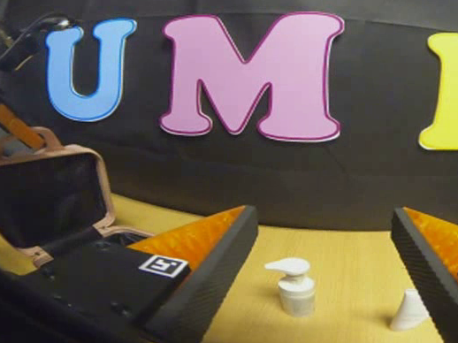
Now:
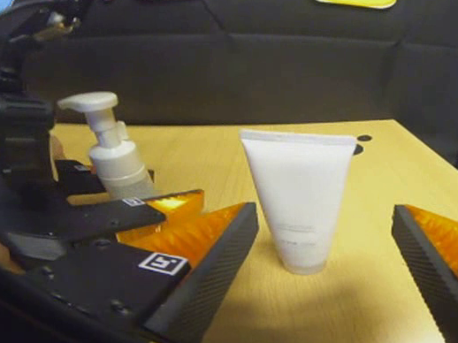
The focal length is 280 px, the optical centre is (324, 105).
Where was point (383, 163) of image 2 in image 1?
out of view
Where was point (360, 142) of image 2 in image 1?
hidden
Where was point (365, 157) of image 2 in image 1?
hidden
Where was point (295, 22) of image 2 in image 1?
[405, 165]
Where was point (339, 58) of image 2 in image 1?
[436, 190]
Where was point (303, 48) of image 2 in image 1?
[408, 184]
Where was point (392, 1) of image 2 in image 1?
out of view
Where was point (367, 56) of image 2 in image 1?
out of view
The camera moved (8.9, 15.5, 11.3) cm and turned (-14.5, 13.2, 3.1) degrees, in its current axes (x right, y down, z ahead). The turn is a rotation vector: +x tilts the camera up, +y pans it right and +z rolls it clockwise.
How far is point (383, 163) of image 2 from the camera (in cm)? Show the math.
Same point in image 1: out of view, so can't triangulate
Depth ≈ 41.7 cm
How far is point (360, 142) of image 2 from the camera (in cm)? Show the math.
Same point in image 1: hidden, so can't triangulate
Depth ≈ 48.6 cm
